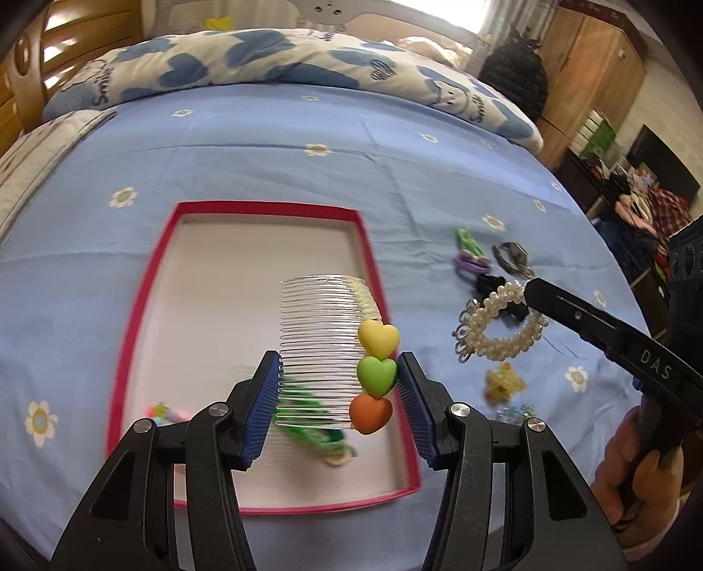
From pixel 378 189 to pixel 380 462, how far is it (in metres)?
0.35

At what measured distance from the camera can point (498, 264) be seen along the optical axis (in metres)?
0.36

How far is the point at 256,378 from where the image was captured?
96mm

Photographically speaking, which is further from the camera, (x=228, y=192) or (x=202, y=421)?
(x=228, y=192)

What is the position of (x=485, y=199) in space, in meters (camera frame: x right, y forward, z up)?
(0.288, 0.458, 0.176)

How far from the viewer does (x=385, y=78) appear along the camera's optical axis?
0.64 meters

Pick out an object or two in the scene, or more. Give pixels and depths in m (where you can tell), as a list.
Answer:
- blue flowered bedsheet (351, 185): 0.372 m
- clear hair comb (320, 325)
- shallow red-rimmed box (144, 302): 0.192 m
- green hair tie (308, 417)

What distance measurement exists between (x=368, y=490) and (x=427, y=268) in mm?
243

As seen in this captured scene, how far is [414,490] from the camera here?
13.8cm

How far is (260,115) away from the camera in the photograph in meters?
0.47

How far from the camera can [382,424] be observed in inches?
4.28

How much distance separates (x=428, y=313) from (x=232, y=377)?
19.5cm

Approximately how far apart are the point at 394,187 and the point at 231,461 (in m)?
0.41

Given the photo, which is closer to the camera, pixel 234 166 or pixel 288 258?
pixel 288 258

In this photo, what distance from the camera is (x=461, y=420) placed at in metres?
0.07

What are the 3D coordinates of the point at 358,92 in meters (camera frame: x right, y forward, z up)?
(0.057, 0.648, 0.582)

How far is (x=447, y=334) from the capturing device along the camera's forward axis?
0.26m

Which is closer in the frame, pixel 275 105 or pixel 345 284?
pixel 345 284
